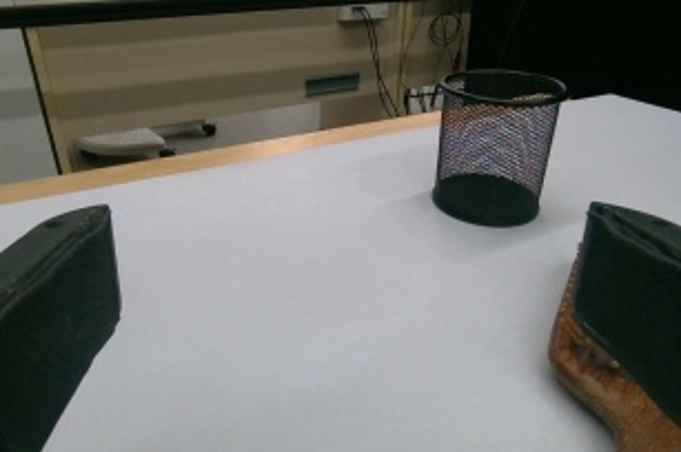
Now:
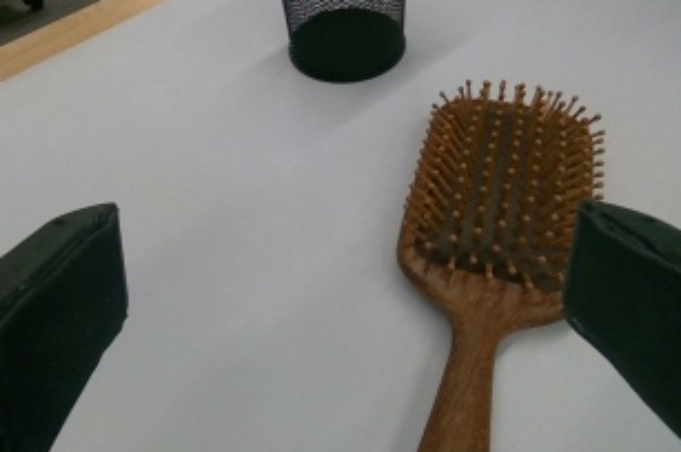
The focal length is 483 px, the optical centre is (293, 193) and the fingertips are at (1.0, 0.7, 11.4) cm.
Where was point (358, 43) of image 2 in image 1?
[499, 197]
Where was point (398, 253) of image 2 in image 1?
[550, 355]
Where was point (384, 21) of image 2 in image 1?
[524, 186]
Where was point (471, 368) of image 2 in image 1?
out of view
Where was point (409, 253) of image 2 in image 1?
[564, 354]
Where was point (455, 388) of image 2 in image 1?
out of view
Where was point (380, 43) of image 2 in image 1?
[519, 201]
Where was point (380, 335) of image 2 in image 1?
[531, 427]
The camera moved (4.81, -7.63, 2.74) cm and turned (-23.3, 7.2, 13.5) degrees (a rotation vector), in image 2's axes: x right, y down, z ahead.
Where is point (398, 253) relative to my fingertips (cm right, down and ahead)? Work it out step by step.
In image 1: (550, 355)
Lens distortion: small
With the camera's turn undone = (550, 355) rotated by (23.3, -7.2, -13.5) degrees = (477, 99)
Parallax in y = 99 - 253 = -154 px
Pixels from centre = 99 - 193 = -94 px
Depth = (focal length * move down - pixels from centre * move ahead) / parallax = (483 * (-7.63) - (-94) * 2.74) / (-154) = (-3685.29 - (-257.56)) / (-154) = -3427.73 / (-154) = 22.3 cm
Right of the camera = (x - centre x) * depth / focal length = (398 - 293) * 22.3 / 483 = 4.8 cm
Down from the camera = (y - centre y) * depth / focal length = (253 - 193) * 22.3 / 483 = 2.8 cm
Offset = (right, down, depth) - fingertips = (4.8, 2.8, 22.3) - (1.0, 0.7, 11.4) = (3.8, 2.1, 10.9) cm
Would the fingertips close on that exact spot? no
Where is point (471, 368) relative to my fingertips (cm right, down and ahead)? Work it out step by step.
In image 1: out of view, so can't triangulate
Depth by eye ≈ 18.3 cm
Right of the camera = (x - centre x) * depth / focal length = (471 - 293) * 18.3 / 483 = 6.7 cm
Down from the camera = (y - centre y) * depth / focal length = (368 - 193) * 18.3 / 483 = 6.6 cm
Offset = (right, down, depth) - fingertips = (6.7, 6.6, 18.3) - (1.0, 0.7, 11.4) = (5.7, 5.9, 6.9) cm
Would the fingertips close on that exact spot? no
